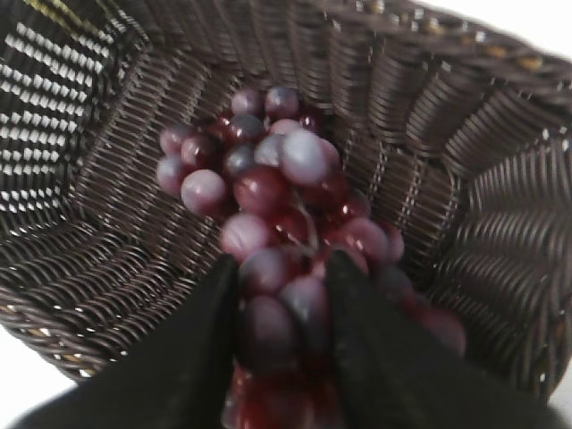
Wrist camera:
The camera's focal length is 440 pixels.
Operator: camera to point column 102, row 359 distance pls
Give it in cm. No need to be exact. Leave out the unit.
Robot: 18
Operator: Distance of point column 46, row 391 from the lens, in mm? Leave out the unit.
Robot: 294
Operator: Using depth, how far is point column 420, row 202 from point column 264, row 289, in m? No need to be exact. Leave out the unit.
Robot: 0.14
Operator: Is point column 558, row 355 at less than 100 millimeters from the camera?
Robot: no
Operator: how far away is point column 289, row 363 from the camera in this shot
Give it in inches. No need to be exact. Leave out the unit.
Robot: 4
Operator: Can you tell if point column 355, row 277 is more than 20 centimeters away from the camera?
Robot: no
